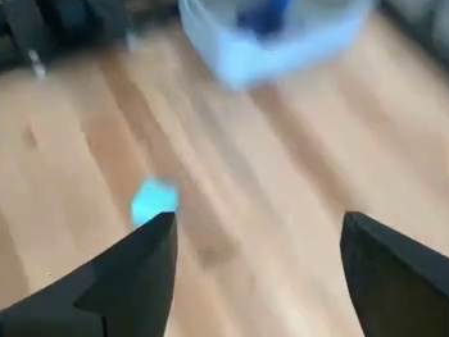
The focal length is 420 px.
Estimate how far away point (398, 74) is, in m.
0.49
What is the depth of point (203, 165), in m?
0.41
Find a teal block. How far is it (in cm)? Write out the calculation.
Pixel: (157, 196)
Opposite edges: (130, 208), (174, 190)
Apparent size = sqrt((174 - 130)^2 + (208 - 190)^2) = 48 px
Physical size: about 4.0 cm
Depth = focal length * physical size / apparent size = 420 * 4.0 / 48 = 35.0 cm
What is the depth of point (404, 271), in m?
0.07
